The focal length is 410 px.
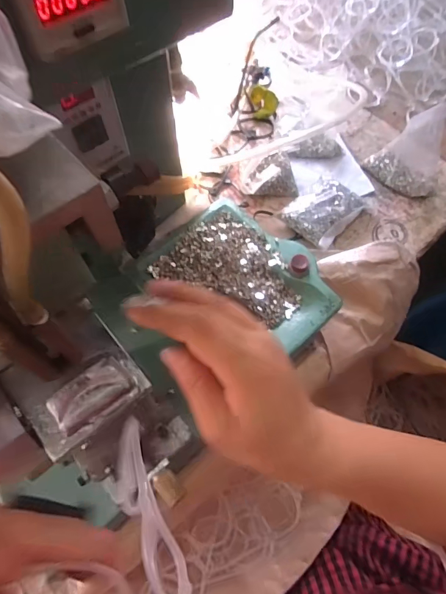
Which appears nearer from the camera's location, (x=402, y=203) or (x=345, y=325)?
(x=345, y=325)

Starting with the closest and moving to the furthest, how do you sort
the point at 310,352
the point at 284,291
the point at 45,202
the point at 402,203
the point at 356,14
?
1. the point at 45,202
2. the point at 284,291
3. the point at 310,352
4. the point at 402,203
5. the point at 356,14

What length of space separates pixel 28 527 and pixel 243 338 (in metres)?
0.146

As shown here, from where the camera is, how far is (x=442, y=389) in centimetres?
115.5

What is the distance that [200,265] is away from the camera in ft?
1.570

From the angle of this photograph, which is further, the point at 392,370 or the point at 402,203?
the point at 392,370

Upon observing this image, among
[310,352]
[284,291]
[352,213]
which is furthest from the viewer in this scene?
[352,213]

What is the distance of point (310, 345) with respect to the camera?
20.44 inches

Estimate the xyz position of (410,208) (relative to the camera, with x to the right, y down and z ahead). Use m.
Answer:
(0.317, -0.149, 0.678)

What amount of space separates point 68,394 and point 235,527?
34.9cm

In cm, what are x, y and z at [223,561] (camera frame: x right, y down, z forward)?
(0.2, 31.4, 51.2)

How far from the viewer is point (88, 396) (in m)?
0.285

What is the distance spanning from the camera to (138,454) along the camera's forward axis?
323mm

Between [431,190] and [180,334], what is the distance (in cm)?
60.7

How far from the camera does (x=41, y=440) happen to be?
281 mm

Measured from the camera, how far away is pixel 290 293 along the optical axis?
1.537 feet

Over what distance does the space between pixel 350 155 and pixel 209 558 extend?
64.4 cm

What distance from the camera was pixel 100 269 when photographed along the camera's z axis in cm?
45.3

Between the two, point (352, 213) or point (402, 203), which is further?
point (402, 203)

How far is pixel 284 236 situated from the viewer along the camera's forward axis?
0.595 metres

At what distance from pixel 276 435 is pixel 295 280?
234mm

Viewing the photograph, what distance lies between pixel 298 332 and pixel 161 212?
205mm

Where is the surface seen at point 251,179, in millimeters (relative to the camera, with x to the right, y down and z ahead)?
(43, -181, 623)
